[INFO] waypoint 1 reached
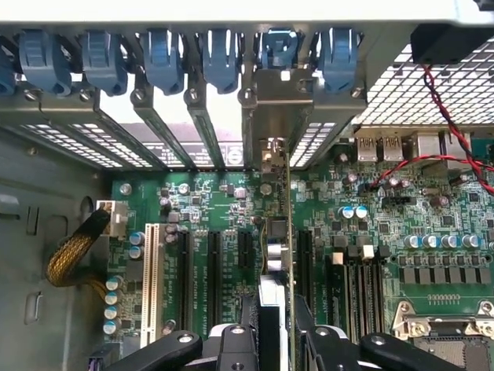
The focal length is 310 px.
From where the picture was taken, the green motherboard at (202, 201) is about 22.2 centimetres away.
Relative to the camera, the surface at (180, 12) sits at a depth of 7.7 centimetres.
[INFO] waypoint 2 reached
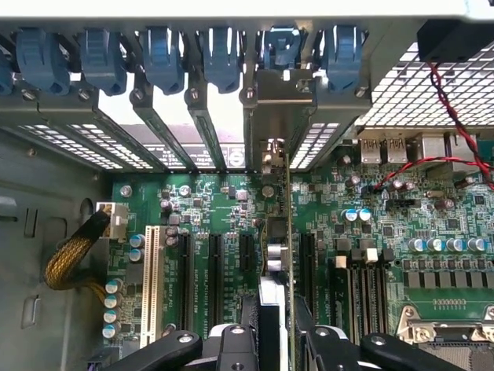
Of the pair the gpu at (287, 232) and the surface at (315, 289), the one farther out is the surface at (315, 289).
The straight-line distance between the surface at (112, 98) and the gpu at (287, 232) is 9.8 centimetres.
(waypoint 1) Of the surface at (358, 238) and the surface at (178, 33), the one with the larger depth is the surface at (358, 238).
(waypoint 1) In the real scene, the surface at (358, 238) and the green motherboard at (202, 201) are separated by 11.3 centimetres, point to point.
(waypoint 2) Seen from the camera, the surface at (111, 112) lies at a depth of 12.2 centimetres.
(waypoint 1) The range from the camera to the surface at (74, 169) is 18.9 centimetres.
